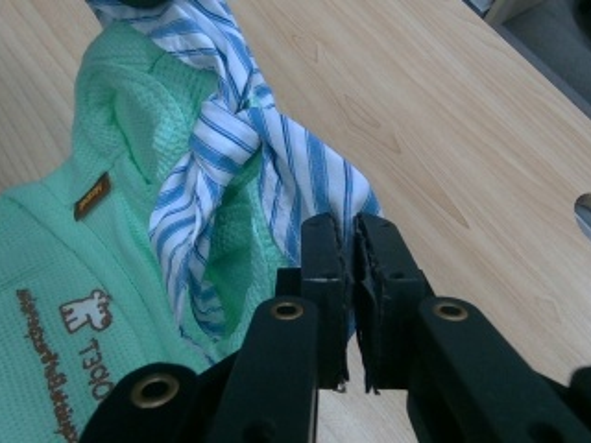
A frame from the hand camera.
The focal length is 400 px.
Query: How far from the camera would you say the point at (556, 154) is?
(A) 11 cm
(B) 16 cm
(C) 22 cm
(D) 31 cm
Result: (D)
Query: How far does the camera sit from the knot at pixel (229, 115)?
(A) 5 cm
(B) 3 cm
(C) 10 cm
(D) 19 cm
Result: (C)
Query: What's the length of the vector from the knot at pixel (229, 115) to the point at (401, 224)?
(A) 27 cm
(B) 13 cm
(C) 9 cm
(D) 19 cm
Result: (D)
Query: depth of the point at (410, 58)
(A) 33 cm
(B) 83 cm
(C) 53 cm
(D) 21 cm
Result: (A)
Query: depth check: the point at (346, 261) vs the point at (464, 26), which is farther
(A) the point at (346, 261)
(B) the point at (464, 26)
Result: (B)
